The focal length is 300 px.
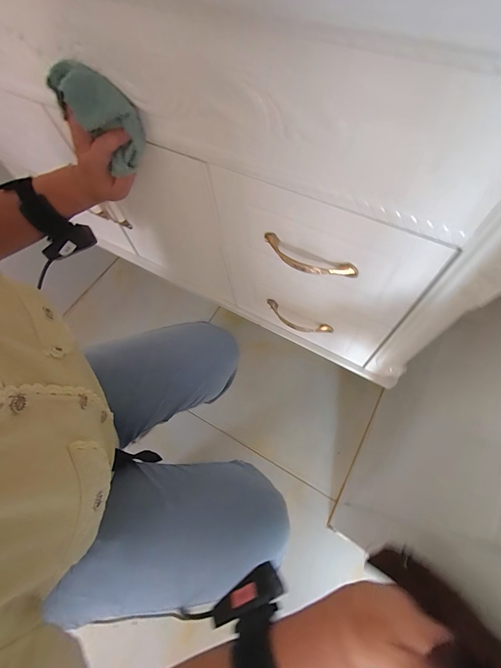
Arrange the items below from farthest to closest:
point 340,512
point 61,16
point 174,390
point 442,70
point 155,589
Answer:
point 340,512
point 174,390
point 155,589
point 61,16
point 442,70

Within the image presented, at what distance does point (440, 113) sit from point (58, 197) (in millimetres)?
438

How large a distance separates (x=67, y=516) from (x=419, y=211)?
0.362m

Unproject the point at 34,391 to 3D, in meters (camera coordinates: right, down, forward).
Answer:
(-0.178, 0.048, 0.251)

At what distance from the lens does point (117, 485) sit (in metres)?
0.433

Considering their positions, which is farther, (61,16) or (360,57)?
(61,16)

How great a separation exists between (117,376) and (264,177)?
15.30 inches

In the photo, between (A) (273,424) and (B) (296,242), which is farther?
(A) (273,424)

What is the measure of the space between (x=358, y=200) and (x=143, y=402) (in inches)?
17.45

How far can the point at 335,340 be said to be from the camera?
0.496 metres

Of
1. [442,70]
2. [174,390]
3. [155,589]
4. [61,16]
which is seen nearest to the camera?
[442,70]

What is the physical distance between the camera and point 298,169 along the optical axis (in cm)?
26.9

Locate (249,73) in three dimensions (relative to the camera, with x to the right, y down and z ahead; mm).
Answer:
(-1, -188, 219)

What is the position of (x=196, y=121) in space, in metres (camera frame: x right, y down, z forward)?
(-0.050, -0.195, 0.279)

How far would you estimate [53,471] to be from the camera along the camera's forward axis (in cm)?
23.5

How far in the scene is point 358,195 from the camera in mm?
260

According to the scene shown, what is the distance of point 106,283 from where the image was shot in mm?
1202

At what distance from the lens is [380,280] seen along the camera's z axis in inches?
12.91

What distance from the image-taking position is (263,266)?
0.425 meters

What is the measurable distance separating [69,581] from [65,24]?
57.7cm

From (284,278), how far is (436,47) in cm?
27.7

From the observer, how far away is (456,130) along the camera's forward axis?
0.619ft

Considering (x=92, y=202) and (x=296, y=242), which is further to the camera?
(x=92, y=202)
